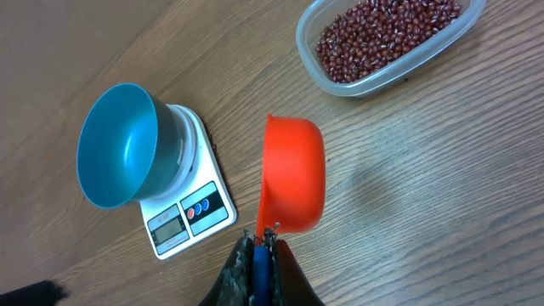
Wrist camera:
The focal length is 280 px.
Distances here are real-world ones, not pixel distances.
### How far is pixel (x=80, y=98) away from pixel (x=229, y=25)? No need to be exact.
41 centimetres

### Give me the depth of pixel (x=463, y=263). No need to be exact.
25 centimetres

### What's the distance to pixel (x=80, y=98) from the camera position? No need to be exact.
62 centimetres

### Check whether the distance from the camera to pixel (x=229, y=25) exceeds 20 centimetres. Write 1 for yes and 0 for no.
1

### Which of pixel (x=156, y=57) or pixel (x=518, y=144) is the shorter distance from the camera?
Pixel (x=518, y=144)

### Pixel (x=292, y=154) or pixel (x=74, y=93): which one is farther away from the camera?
Pixel (x=74, y=93)

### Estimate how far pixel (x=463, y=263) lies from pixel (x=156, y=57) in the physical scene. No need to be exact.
55 centimetres

